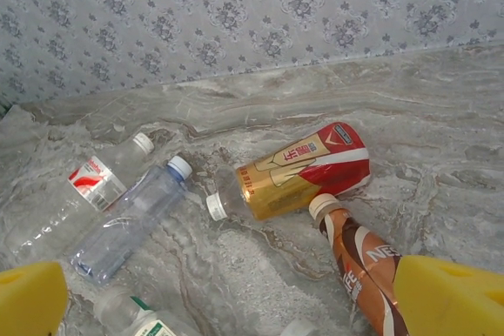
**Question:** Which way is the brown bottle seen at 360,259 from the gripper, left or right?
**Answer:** Going by the photo, right.

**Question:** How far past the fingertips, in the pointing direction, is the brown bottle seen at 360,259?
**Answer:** It's 6 inches.

